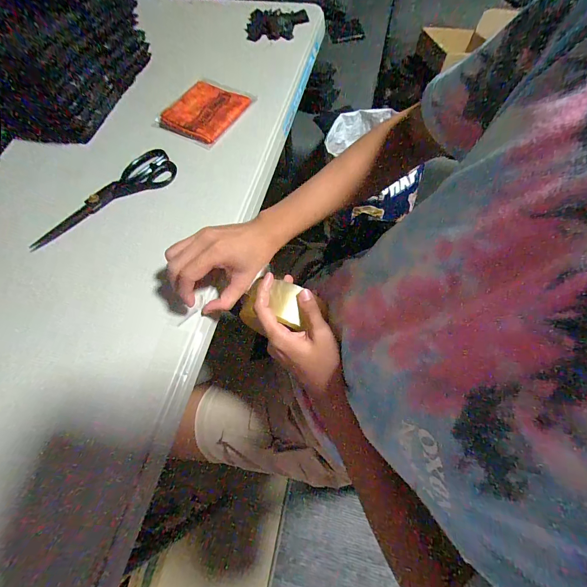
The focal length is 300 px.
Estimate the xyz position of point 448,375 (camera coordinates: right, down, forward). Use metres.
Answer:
(0.105, 0.056, 0.205)

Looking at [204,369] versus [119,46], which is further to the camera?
[119,46]

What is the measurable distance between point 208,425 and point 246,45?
781mm

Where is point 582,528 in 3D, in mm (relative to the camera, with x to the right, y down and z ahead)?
(134, 109, 140)

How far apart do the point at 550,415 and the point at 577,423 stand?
11mm

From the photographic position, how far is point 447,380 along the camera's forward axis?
0.20 metres

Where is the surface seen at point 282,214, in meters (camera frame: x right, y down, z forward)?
(-0.014, -0.104, 0.399)

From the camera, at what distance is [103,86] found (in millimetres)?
543

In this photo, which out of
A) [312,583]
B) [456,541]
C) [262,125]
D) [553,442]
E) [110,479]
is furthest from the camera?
[312,583]

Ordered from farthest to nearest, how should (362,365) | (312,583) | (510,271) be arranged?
(312,583)
(362,365)
(510,271)

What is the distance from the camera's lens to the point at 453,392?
0.20m

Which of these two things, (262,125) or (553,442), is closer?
(553,442)

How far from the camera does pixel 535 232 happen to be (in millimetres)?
168

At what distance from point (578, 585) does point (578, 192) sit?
0.19 meters

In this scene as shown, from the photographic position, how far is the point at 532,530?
15.6 centimetres

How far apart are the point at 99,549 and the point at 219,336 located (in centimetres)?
31.7

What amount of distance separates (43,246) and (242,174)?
32.2 cm

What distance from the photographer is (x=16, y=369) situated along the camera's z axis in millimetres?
436

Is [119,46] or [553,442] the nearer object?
[553,442]

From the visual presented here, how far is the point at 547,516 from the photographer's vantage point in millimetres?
150

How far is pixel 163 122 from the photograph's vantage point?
53.7 cm

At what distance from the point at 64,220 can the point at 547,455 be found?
0.60 m

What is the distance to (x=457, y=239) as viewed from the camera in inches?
8.27
